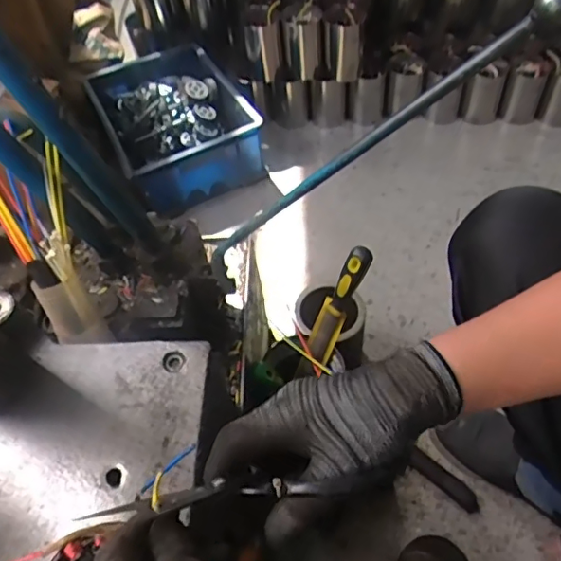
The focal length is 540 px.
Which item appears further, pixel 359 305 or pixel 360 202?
pixel 360 202

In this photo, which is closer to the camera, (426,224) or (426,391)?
(426,391)

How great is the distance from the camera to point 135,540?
0.989 feet

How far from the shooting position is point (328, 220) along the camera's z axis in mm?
1093

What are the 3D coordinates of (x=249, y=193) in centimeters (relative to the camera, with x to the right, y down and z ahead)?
(-6.8, -19.2, 120.0)

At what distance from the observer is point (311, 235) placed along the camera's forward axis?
43.29 inches

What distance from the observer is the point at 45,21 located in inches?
39.48

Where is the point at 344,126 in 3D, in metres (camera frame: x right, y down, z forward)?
(0.152, -0.366, 1.279)

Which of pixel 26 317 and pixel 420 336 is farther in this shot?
pixel 420 336

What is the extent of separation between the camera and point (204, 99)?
1.21 meters

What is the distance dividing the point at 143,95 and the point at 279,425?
1.00m

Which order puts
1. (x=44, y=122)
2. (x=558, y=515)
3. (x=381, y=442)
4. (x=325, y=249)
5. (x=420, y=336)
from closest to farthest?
1. (x=381, y=442)
2. (x=44, y=122)
3. (x=558, y=515)
4. (x=420, y=336)
5. (x=325, y=249)

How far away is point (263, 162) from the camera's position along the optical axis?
1.21 meters

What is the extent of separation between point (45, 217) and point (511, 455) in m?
0.65

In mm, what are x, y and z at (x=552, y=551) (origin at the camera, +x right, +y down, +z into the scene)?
(375, 372, 726)

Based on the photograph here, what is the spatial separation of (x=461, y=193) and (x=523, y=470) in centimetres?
62.9

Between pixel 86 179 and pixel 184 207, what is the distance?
0.65 metres

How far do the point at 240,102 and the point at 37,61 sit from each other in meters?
0.40

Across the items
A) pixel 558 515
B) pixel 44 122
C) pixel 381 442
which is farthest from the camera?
pixel 558 515

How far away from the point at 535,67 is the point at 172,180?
0.86 meters

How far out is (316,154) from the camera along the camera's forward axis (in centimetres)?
127.2

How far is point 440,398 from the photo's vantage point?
0.34m

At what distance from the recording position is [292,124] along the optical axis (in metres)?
1.28
